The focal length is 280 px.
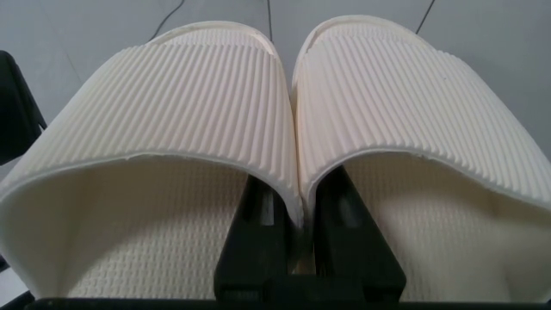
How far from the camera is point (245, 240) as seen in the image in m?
0.074

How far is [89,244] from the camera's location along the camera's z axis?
0.115 meters

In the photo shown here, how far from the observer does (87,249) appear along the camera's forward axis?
11.5 centimetres

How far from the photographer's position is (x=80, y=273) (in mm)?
114
